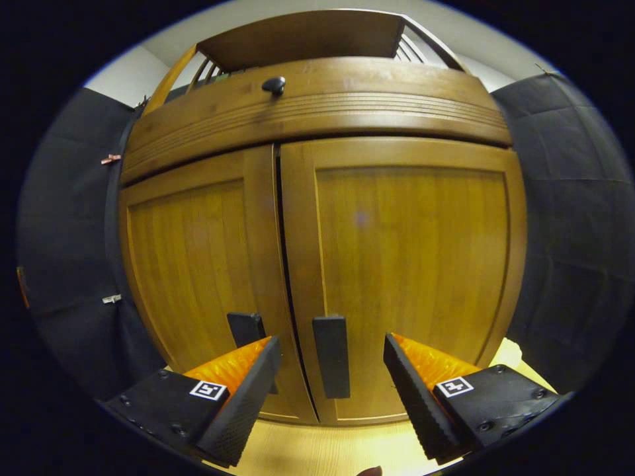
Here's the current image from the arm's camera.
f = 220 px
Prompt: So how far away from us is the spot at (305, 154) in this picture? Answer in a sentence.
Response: The spot at (305, 154) has a depth from the camera of 7.2 in.

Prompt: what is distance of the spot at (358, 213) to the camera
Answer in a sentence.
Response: The camera is separated from the spot at (358, 213) by 7.3 in.

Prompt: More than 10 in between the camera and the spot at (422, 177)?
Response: no

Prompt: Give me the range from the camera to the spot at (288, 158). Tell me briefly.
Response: The camera depth at the spot at (288, 158) is 7.3 in.

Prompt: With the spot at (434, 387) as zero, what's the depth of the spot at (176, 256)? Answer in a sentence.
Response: The depth of the spot at (176, 256) exceeds that of the spot at (434, 387) by 6.0 in.

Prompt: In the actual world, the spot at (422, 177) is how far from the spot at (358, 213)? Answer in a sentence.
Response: As the crow flies, the spot at (422, 177) to the spot at (358, 213) is 2.9 in.

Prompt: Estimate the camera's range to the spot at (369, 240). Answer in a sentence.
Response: The spot at (369, 240) has a depth from the camera of 7.3 in.

